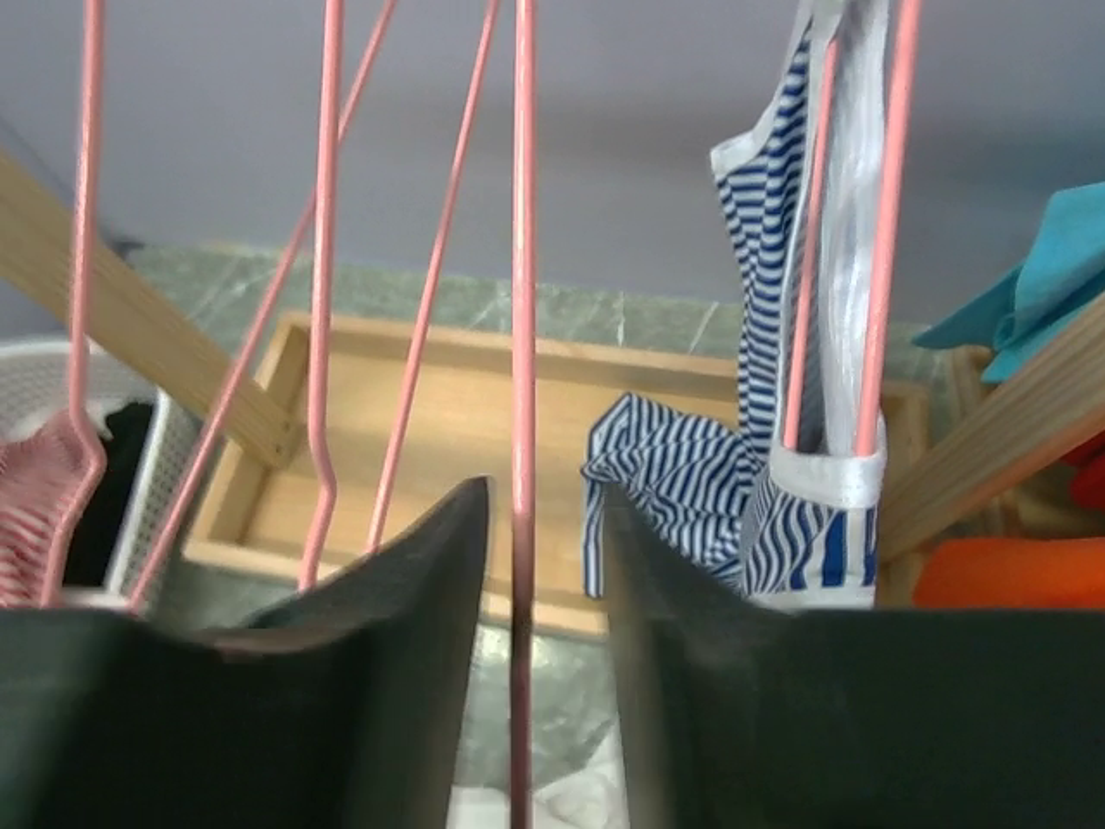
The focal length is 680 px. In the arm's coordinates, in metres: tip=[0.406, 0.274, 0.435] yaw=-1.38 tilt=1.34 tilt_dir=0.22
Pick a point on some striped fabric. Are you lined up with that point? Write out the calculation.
Striped fabric: pixel (703, 482)
Going straight down, the gripper lands at: (615, 674)
Offset right in the image ≈ 0.070 m
Offset up in the image ≈ 0.127 m
Image right, in the arm's axes = (cos(yaw), sin(yaw)) = (cos(-1.38), sin(-1.38)) = (0.190, -0.982)
Image up, in the arm's axes = (-sin(yaw), cos(yaw)) = (0.982, 0.190)
Move = offset right * image right + offset up * image up = 0.070 * (0.190, -0.982) + 0.127 * (0.982, 0.190) = (0.138, -0.045) m
Target = tip + move = (0.406, 0.274) + (0.138, -0.045) = (0.544, 0.229) m
Length of the move = sqrt(0.138^2 + (-0.045)^2) = 0.145 m
Lined up (within 0.02 m)? 0.145 >= 0.02, so no
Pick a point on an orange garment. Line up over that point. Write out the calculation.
Orange garment: pixel (969, 570)
Going straight down, the gripper lands at: (615, 674)
Offset right in the image ≈ 0.193 m
Offset up in the image ≈ 0.033 m
Image right, in the arm's axes = (cos(yaw), sin(yaw)) = (cos(-1.38), sin(-1.38)) = (0.190, -0.982)
Image up, in the arm's axes = (-sin(yaw), cos(yaw)) = (0.982, 0.190)
Move = offset right * image right + offset up * image up = 0.193 * (0.190, -0.982) + 0.033 * (0.982, 0.190) = (0.069, -0.183) m
Target = tip + move = (0.406, 0.274) + (0.069, -0.183) = (0.475, 0.091) m
Length of the move = sqrt(0.069^2 + (-0.183)^2) = 0.196 m
Lined up before the move (within 0.02 m)? 0.196 >= 0.02, so no
